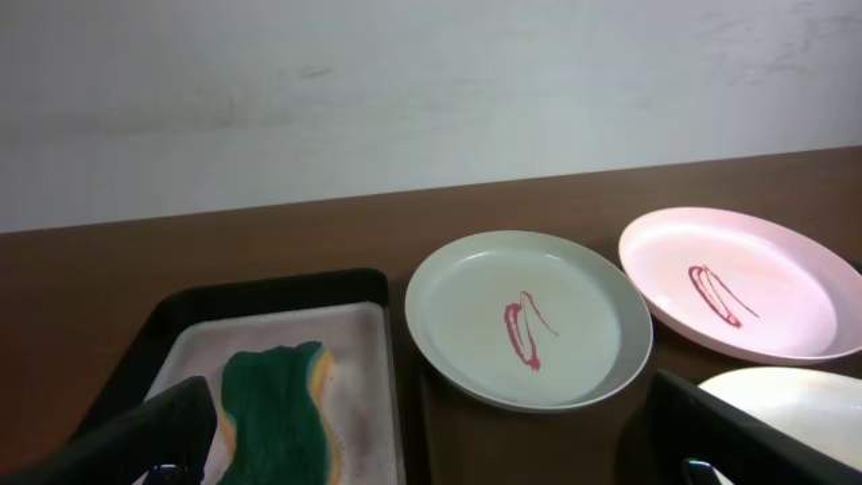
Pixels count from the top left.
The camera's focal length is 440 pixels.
If the plate at pixel x=531, y=325 were picked up and set down at the sponge, it would have traveled across the image to the left.
The plate at pixel x=531, y=325 is the target; the vertical direction the sponge needs to travel in the image is up.
